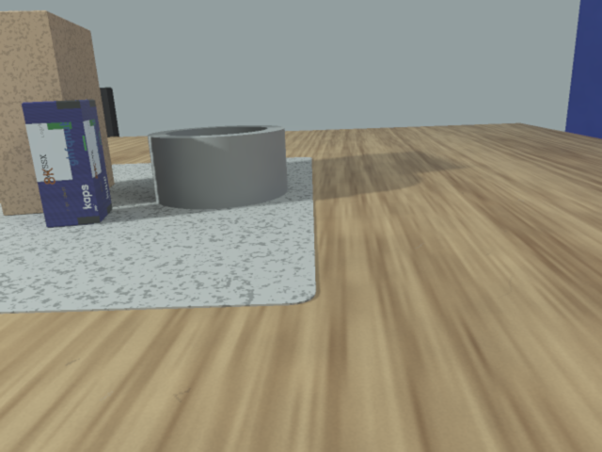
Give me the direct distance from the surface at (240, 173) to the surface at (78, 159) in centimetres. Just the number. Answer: 9.9
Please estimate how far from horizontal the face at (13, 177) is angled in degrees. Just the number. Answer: 90
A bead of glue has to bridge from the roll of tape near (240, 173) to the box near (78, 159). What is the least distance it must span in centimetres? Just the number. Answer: 3.1
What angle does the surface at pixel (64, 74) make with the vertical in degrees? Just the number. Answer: 0
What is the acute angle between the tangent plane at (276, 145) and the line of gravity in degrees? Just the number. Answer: 0
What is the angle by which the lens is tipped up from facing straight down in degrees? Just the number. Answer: 74
